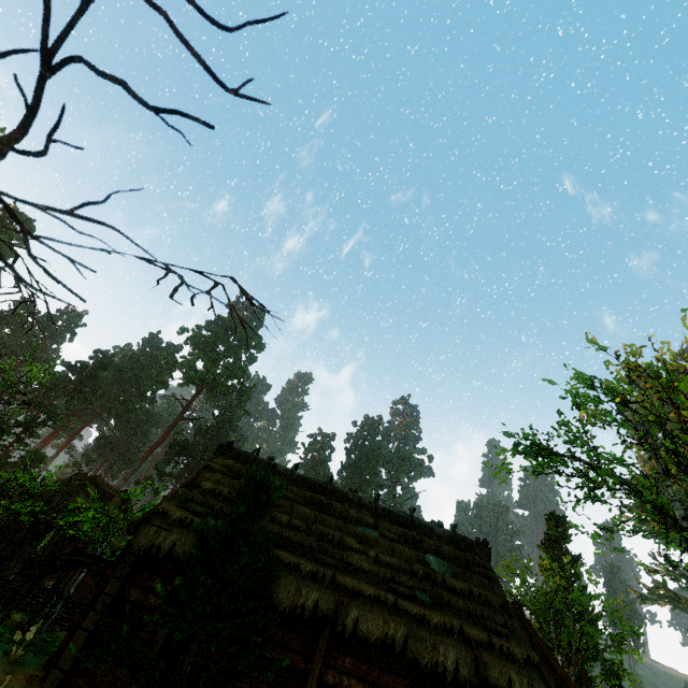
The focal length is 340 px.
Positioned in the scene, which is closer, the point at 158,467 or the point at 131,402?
the point at 158,467

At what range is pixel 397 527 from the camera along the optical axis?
14273mm

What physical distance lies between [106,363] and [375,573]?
64.5 metres

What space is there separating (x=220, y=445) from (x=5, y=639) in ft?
26.6

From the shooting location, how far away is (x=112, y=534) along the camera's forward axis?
47.4ft

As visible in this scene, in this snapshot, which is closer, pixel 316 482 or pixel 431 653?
pixel 431 653

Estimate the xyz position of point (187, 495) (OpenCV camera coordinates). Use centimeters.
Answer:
(-534, 516, 1175)

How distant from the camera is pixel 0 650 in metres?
8.83

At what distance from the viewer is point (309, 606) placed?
9438 mm

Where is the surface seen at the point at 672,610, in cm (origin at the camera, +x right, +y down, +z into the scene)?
(5555, 4500, 5819)

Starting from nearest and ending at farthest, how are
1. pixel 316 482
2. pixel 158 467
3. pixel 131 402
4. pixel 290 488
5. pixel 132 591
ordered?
pixel 132 591 < pixel 290 488 < pixel 316 482 < pixel 158 467 < pixel 131 402

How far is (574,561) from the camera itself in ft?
129

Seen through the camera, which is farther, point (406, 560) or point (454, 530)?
point (454, 530)

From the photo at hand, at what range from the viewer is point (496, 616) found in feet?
36.3

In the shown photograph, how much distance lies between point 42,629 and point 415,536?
44.6 ft

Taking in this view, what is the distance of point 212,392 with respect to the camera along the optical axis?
63.3 metres

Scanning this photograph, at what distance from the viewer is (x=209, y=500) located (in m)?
11.7

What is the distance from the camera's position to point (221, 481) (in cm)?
1313

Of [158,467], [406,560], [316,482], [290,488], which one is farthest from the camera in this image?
[158,467]

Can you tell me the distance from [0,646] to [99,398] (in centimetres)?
6766

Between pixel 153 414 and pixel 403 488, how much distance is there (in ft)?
178

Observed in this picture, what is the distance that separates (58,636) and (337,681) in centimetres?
1030

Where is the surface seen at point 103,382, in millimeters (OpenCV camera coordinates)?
(-42910, 6816, 61438)
